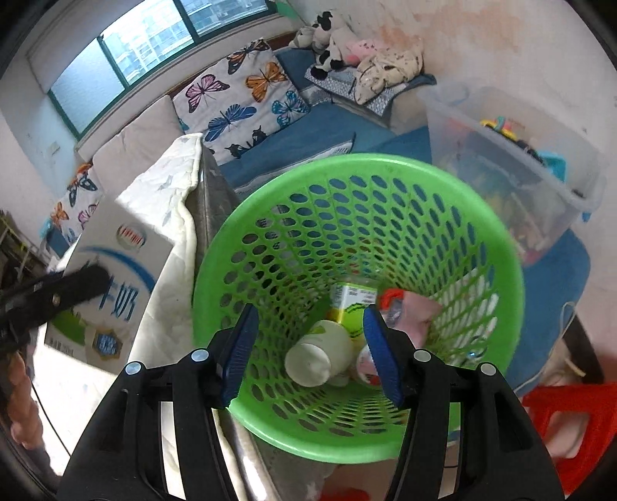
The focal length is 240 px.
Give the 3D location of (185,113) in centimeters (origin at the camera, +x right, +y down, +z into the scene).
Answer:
(-57.9, -62.9, 86.4)

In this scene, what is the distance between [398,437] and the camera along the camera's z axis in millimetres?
99

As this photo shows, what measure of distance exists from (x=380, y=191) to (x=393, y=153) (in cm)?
51.3

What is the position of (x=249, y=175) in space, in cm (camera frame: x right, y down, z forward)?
(-23.6, -28.3, 87.0)

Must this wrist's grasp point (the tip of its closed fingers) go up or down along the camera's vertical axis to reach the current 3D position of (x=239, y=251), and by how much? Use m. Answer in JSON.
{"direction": "up", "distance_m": 0.033}

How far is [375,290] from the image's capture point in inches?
12.69

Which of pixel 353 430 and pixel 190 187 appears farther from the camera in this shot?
pixel 190 187

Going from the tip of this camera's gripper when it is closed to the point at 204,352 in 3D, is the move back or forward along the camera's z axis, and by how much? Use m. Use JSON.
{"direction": "back", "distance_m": 0.053}

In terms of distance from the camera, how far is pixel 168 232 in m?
0.270

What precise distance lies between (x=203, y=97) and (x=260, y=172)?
50.4 centimetres

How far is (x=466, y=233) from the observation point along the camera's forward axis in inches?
7.46

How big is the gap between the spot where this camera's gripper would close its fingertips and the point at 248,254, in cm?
13.3

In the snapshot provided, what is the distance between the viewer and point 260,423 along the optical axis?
0.118 m

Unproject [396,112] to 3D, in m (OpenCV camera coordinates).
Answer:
(0.288, -0.456, 0.667)

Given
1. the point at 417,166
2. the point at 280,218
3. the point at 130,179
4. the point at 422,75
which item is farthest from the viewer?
the point at 130,179

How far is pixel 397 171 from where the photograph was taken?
0.734ft

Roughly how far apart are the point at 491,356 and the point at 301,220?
0.236 m

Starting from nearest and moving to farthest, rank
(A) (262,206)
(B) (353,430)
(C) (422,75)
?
1. (B) (353,430)
2. (A) (262,206)
3. (C) (422,75)

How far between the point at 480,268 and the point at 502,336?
3.01 inches

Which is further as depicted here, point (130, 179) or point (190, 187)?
point (130, 179)

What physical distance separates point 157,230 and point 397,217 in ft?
1.039

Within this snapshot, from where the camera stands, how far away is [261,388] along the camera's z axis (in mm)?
164

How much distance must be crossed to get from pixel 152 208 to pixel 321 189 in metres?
0.288

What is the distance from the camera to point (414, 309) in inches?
9.69

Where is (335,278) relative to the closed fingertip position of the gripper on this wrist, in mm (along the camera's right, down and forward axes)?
(39, 11, 246)

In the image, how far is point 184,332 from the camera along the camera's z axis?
179mm

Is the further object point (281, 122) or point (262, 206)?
point (281, 122)
